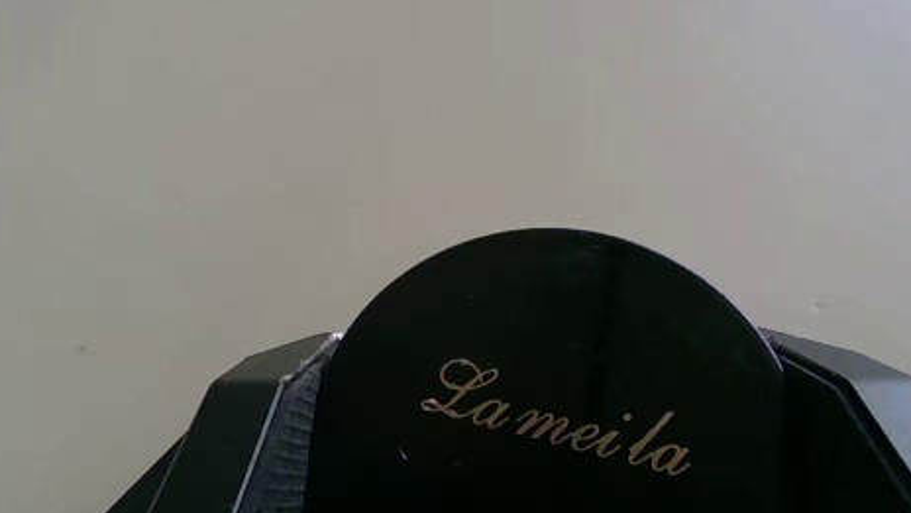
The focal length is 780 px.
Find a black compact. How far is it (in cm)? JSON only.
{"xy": [548, 492], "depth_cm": 7.6}
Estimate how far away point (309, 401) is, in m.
0.082
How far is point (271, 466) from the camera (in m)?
0.069
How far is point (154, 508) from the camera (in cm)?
6.2
